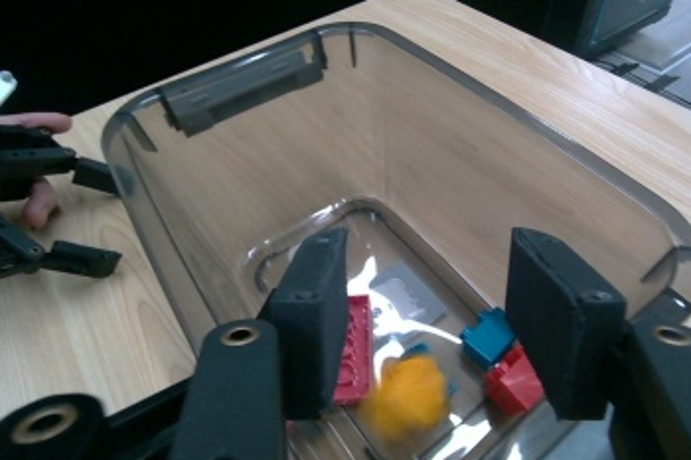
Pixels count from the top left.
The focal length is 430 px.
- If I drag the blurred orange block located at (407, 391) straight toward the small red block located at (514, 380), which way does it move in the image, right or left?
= right
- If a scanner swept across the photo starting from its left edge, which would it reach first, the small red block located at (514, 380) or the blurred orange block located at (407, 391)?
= the blurred orange block
